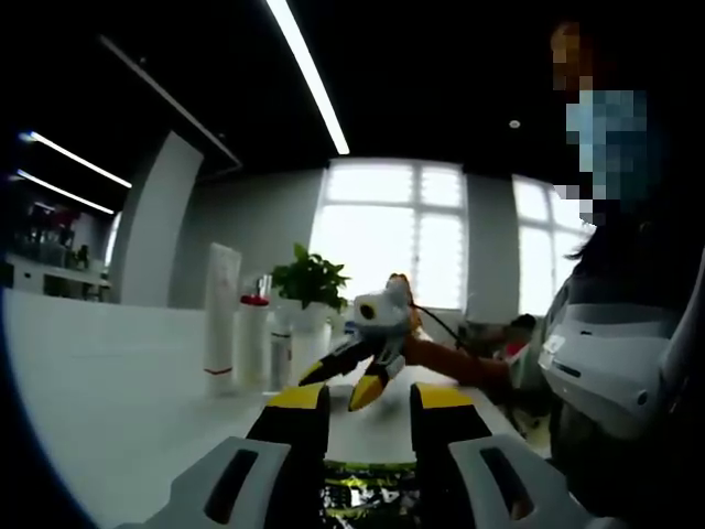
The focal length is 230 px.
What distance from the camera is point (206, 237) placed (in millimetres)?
2750

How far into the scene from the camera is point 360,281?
2484 millimetres

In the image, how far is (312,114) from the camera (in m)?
2.073

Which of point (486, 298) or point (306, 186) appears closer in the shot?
point (486, 298)

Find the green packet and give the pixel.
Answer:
(368, 490)

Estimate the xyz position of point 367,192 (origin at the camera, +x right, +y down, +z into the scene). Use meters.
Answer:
(0.037, -1.002, 2.623)

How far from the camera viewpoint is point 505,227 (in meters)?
2.300

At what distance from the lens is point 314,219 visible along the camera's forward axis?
2.561m

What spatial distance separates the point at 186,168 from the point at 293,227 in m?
1.690

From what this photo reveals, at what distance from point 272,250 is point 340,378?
2.454m

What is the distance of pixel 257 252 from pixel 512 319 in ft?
9.908

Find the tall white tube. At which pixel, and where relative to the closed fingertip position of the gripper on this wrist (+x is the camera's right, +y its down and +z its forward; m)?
(221, 317), offset (-0.168, -0.002, 0.117)

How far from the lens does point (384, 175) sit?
2628mm

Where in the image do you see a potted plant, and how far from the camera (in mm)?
[312,292], 979 mm

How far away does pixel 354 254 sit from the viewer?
8.316 ft

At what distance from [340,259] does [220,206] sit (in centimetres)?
199.9

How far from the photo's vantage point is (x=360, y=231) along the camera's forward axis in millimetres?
2562

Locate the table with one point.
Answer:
(122, 386)

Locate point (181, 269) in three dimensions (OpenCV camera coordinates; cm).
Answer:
(-275.7, -12.7, 273.6)

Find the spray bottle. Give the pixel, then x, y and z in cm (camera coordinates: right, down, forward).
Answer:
(253,338), at (-16.1, 8.9, 30.8)

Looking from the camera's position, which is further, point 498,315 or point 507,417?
point 498,315

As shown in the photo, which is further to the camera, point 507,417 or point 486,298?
point 486,298
